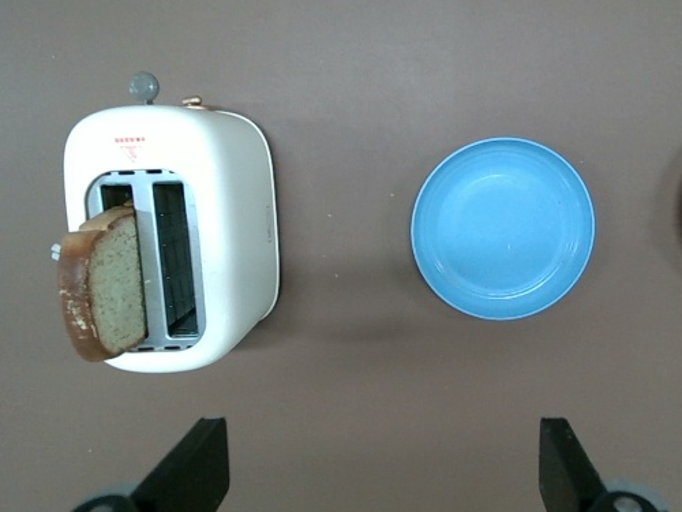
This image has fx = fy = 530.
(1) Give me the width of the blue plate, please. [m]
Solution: 0.197 meters or so.
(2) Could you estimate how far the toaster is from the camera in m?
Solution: The depth is 0.417 meters.
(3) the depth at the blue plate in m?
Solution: The blue plate sits about 0.584 meters away.
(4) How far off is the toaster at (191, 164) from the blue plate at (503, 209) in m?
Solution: My estimate is 0.322 meters.
